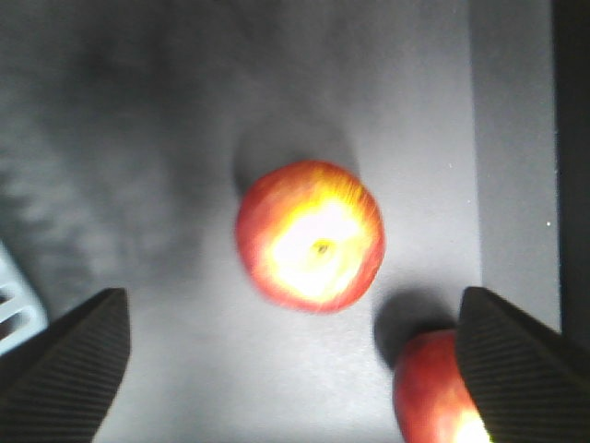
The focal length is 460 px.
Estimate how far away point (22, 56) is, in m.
0.263
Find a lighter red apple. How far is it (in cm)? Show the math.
Location: (310, 237)
Opposite edges: (309, 161), (309, 310)
Apparent size = 310 - 161 = 149 px
True size ≈ 6.5 cm
Distance = focal length · true size / apparent size = 460 · 6.5 / 149 = 20.1 cm
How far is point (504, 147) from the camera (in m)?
0.259
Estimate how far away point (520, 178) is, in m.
0.261
